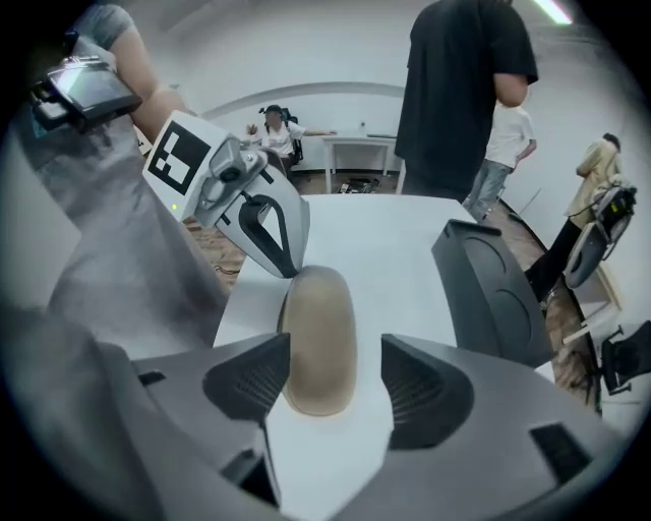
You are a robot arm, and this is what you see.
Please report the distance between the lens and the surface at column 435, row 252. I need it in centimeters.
26.2 cm
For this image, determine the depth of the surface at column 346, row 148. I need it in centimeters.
211.2 cm
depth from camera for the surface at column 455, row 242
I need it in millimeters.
205 mm
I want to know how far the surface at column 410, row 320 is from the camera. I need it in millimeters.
201 mm
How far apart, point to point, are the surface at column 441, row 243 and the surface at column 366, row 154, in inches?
101.8 in
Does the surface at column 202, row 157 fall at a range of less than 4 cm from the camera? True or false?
false
